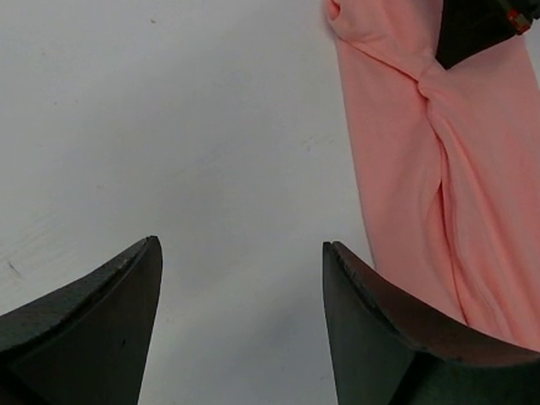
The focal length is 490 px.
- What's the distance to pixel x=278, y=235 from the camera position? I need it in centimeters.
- Maybe 37.6 centimeters.
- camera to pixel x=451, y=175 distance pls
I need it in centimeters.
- 40.7 centimeters or so.
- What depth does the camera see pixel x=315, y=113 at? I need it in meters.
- Approximately 0.410 meters.
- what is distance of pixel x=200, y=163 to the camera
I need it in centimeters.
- Around 38.0 centimeters.
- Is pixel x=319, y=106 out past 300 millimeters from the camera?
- Yes.
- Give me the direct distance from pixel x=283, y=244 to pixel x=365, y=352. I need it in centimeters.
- 28.3 centimeters
